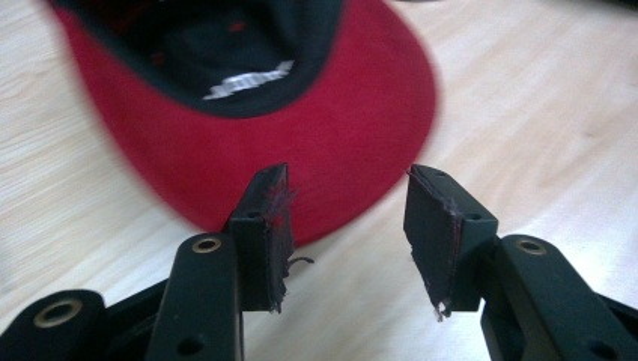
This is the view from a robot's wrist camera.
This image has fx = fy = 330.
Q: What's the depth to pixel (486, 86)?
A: ~0.210 m
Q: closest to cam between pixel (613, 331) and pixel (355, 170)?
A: Pixel (613, 331)
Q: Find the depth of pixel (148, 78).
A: ~0.203 m
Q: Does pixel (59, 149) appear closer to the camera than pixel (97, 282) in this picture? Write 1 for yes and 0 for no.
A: 0
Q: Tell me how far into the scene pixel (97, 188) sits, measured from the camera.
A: ~0.179 m
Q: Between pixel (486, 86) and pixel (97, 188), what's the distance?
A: ~0.242 m
